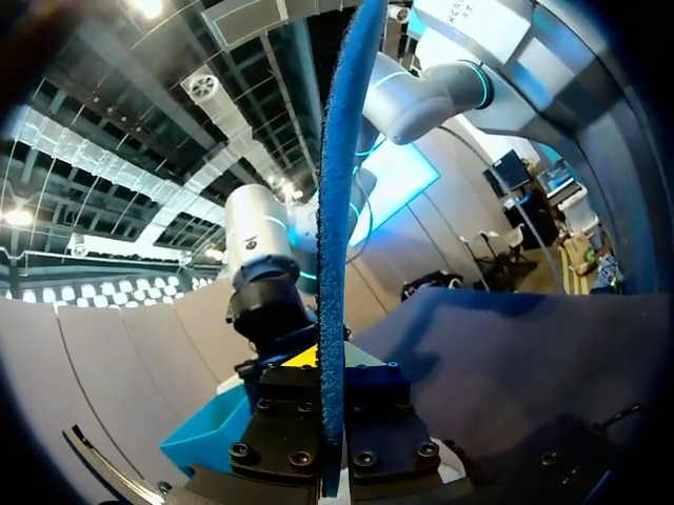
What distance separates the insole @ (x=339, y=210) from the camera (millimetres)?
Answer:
approximately 54 millimetres
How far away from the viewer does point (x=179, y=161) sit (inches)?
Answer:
approximately 140.7 inches
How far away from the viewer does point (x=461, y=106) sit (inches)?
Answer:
approximately 11.8 inches
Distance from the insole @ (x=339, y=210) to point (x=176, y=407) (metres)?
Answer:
approximately 2.275 metres
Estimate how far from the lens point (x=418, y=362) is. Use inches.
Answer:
approximately 16.8 inches
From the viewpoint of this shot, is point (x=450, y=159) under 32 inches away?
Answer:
no
